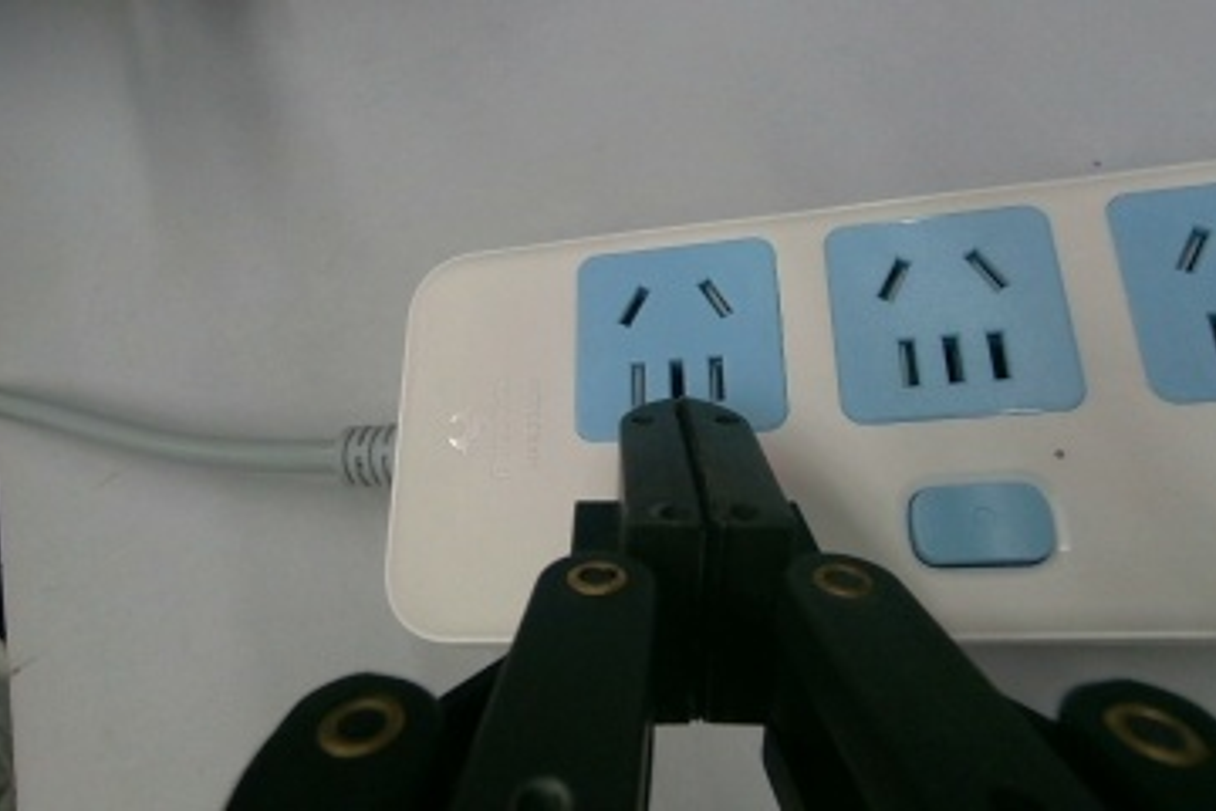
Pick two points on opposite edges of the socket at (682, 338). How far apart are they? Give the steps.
Actual size ≈ 3.5 cm
Edge pixels: (574, 346), (783, 332)
Size in the image = √((783 - 574)² + (346 - 332)²) = 209 px
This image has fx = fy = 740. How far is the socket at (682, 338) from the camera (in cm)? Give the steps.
Depth = focal length · actual size / size in the image = 740 · 3.5 / 209 = 12.4 cm
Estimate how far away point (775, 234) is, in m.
0.124
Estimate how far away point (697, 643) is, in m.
0.074
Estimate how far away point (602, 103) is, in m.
0.179
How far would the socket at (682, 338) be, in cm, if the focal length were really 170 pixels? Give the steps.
Depth = focal length · actual size / size in the image = 170 · 3.5 / 209 = 2.8 cm
